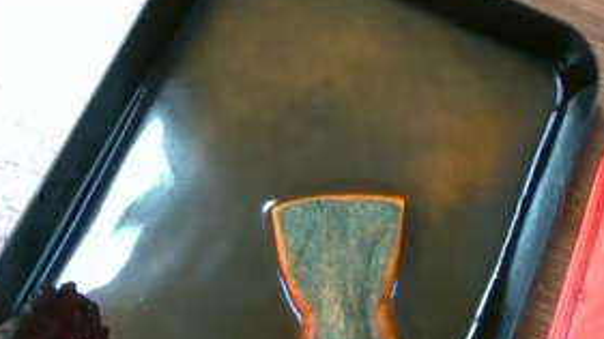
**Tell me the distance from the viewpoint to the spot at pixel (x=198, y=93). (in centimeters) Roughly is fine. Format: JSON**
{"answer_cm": 33}

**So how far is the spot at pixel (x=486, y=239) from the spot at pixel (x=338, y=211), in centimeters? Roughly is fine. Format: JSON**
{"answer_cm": 8}

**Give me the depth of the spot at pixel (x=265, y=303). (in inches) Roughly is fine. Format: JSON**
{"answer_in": 12}

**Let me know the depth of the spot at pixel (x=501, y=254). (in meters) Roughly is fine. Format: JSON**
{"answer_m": 0.31}

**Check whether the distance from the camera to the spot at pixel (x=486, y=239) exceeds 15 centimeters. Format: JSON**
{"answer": true}

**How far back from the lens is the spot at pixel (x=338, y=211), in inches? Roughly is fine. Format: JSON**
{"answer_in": 11}

